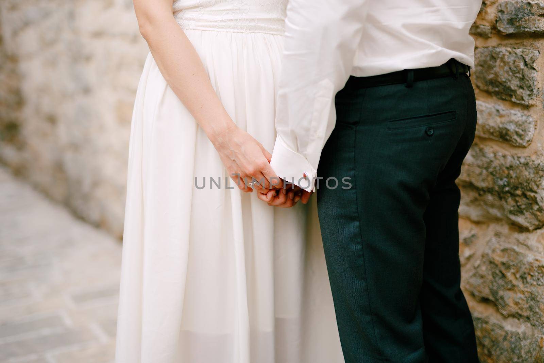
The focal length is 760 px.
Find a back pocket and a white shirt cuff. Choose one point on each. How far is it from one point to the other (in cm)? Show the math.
Back pocket: pixel (422, 120), depth ≈ 150.7 cm
White shirt cuff: pixel (292, 166), depth ≈ 160.0 cm
Offset across the image ≈ 26.9 cm
Depth offset = 160.0 − 150.7 = 9.3 cm
Total distance = √(offset across the image² + depth offset²) = √(26.9² + 9.3²) = 28.5 cm
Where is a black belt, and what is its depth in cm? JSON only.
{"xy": [410, 76], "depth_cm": 150.5}
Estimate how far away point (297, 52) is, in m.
1.500
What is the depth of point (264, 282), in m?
1.773
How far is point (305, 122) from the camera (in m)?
1.539
